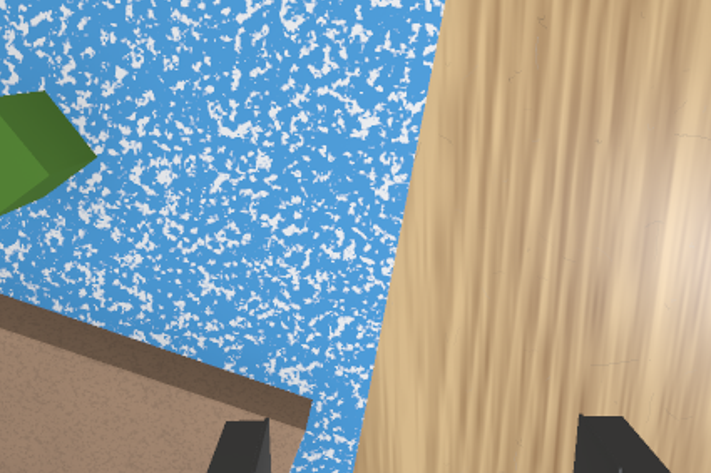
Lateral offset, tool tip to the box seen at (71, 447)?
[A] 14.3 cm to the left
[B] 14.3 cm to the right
A
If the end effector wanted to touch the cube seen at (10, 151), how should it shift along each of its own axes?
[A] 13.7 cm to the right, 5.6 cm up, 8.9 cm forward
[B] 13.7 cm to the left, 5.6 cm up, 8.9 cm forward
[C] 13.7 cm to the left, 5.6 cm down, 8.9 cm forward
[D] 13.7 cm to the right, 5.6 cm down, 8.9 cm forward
B
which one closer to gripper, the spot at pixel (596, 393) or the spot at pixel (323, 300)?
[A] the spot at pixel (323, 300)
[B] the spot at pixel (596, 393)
A
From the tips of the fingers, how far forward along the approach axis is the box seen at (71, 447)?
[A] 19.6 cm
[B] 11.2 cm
B
